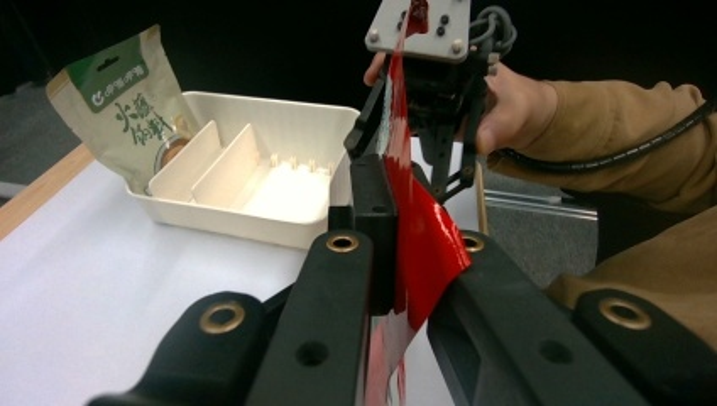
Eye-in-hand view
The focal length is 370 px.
Which is nearest the camera out of pixel column 46, row 296 and pixel column 66, row 149?
A. pixel column 66, row 149 B. pixel column 46, row 296
Answer:
B
How far does pixel column 164, row 320 sit from pixel column 660, row 159?
A. 0.458 metres B. 0.949 metres
Answer:
A
Quick one: depth of pixel column 164, row 320?
A. 0.325 metres B. 0.230 metres C. 0.459 metres D. 0.650 metres
Answer:
A
What's the camera's distance to pixel column 202, row 261?
A. 0.854 metres B. 0.372 metres C. 0.563 metres
Answer:
B
the depth at pixel column 660, row 159?
A. 0.317 metres B. 1.084 metres C. 2.006 metres D. 0.586 metres
Answer:
A
Can you tell me whether pixel column 442, row 220 or pixel column 142, row 127 is closer to the camera?
A. pixel column 442, row 220 B. pixel column 142, row 127
Answer:
A
how far between pixel column 202, row 261 and pixel column 46, row 296
A. 0.141 metres B. 0.092 metres
Answer:
A
